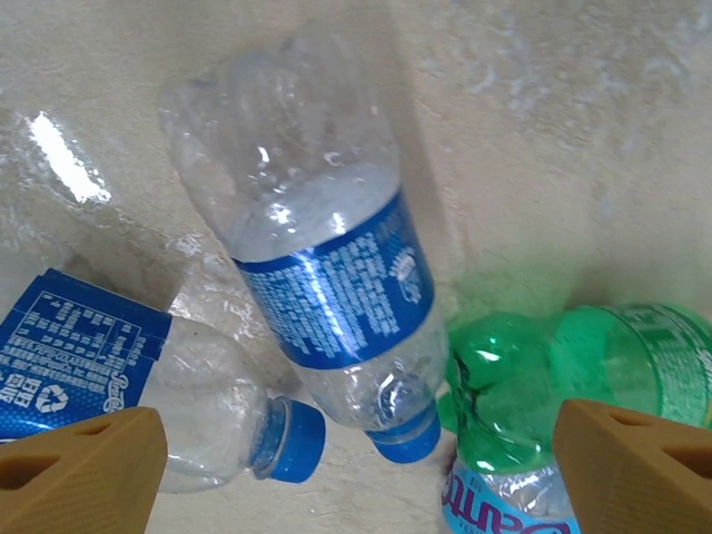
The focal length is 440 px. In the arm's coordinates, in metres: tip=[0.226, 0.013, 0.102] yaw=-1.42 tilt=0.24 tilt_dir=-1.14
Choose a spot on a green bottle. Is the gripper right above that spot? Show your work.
Green bottle: pixel (555, 367)
Where the gripper would land: (328, 342)
Gap right in the picture ≈ 0.085 m
Gap up in the picture ≈ -0.026 m
Picture right, in the arm's axes = (cos(yaw), sin(yaw)) = (cos(-1.42), sin(-1.42)) = (0.150, -0.989)
Picture up, in the arm's axes = (-sin(yaw), cos(yaw)) = (0.989, 0.150)
Move = gap right · picture right + gap up · picture up = 0.085 · (0.150, -0.989) + (-0.026) · (0.989, 0.150) = (-0.013, -0.088) m
Target = tip + move = (0.226, 0.013) + (-0.013, -0.088) = (0.213, -0.075) m
Length of the move = √((-0.013)² + (-0.088)²) = 0.089 m
Lined up (within 0.02 m)? 0.089 ≥ 0.02, so no
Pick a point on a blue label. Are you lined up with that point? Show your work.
Blue label: pixel (323, 267)
Where the gripper would land: (328, 342)
Gap right in the picture ≈ -0.001 m
Gap up in the picture ≈ 0.024 m
Picture right, in the arm's axes = (cos(yaw), sin(yaw)) = (cos(-1.42), sin(-1.42)) = (0.150, -0.989)
Picture up, in the arm's axes = (-sin(yaw), cos(yaw)) = (0.989, 0.150)
Move = gap right · picture right + gap up · picture up = -0.001 · (0.150, -0.989) + 0.024 · (0.989, 0.150) = (0.024, 0.005) m
Target = tip + move = (0.226, 0.013) + (0.024, 0.005) = (0.250, 0.018) m
Length of the move = √(0.024² + 0.005²) = 0.025 m
Lined up (within 0.02 m)? 0.025 ≥ 0.02, so no
